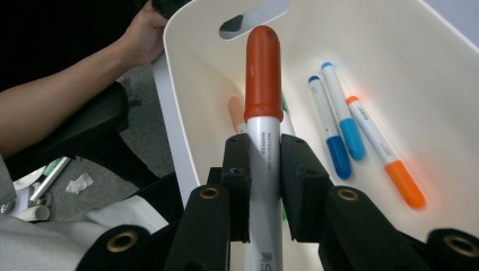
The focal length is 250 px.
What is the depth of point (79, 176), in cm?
127.9
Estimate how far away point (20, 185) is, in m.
1.295
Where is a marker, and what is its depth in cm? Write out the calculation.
Pixel: (394, 167)
Opposite edges: (350, 98), (420, 207)
Apparent size = √((420 - 350)² + (207 - 98)²) = 130 px
Physical size ≈ 13.0 cm
Distance from the camera = focal length · physical size / apparent size = 250 · 13.0 / 130 = 25.0 cm
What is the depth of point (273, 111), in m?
0.104
